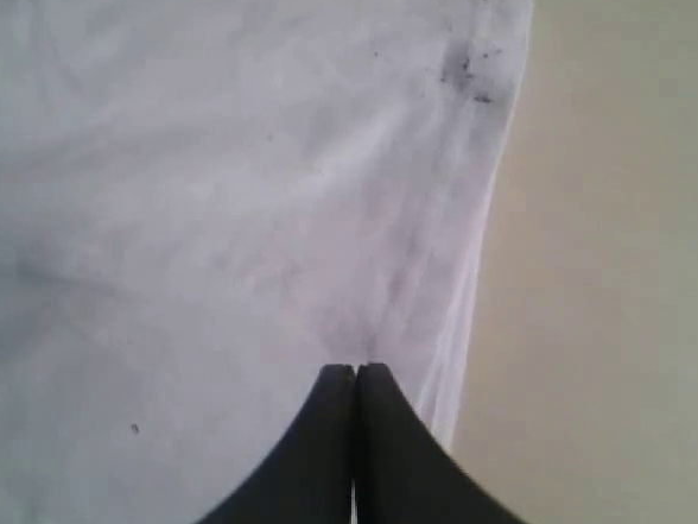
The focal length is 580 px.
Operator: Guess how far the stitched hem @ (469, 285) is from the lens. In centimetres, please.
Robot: 19.9 cm
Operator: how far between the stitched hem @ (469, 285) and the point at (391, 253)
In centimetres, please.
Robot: 2.9 cm
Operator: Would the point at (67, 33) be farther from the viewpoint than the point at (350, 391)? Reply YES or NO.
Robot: YES
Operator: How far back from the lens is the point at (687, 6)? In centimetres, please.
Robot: 20.3 cm
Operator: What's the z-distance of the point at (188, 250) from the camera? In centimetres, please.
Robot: 20.9 cm
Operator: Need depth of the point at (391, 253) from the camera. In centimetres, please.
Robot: 20.3 cm
